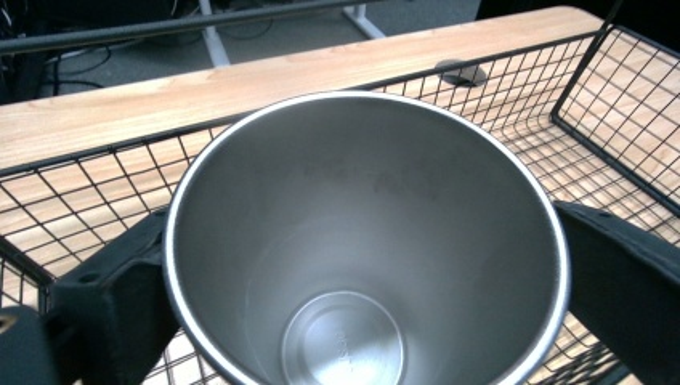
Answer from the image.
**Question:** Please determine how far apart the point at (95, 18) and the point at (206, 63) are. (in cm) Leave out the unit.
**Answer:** 42.8

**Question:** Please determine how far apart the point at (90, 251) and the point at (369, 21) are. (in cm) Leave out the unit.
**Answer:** 176.7

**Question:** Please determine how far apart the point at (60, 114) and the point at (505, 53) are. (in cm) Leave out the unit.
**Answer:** 31.9

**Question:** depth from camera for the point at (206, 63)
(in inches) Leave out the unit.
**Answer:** 57.5

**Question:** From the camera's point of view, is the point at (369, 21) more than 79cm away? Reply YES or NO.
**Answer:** YES

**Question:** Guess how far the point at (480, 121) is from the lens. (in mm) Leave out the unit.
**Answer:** 286

